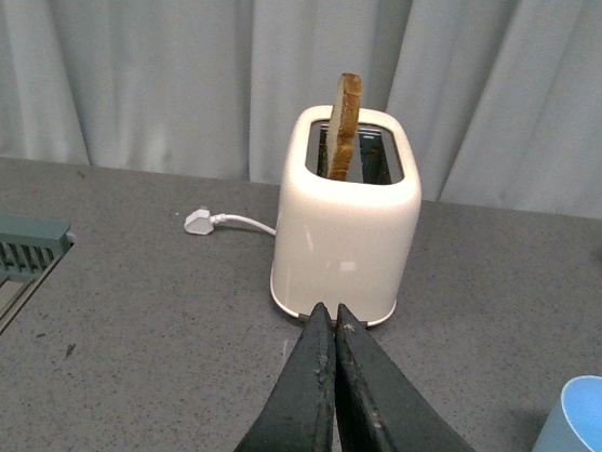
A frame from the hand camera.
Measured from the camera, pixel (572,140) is 0.62 m away.
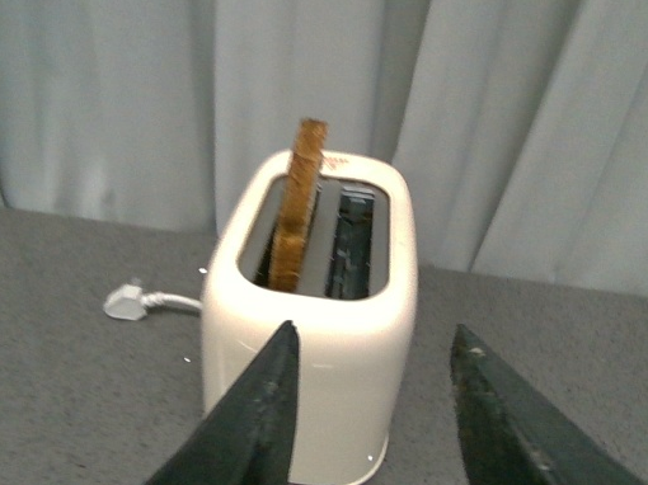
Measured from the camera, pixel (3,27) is 0.52 m away.
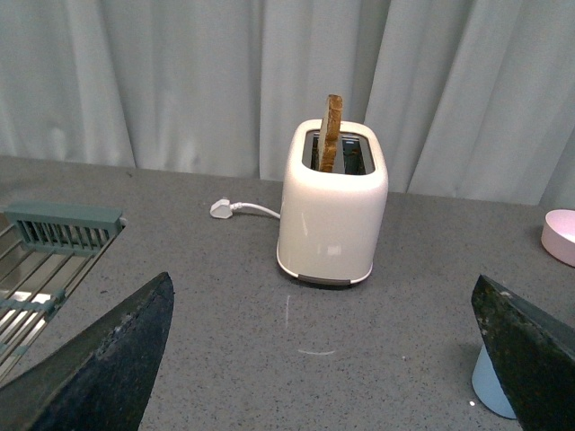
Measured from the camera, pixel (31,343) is 0.41 m away.
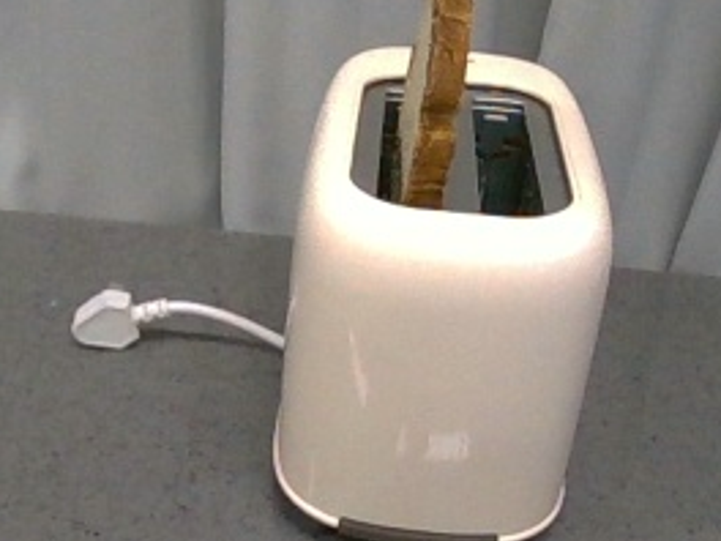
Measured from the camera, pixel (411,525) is 0.47 m away.
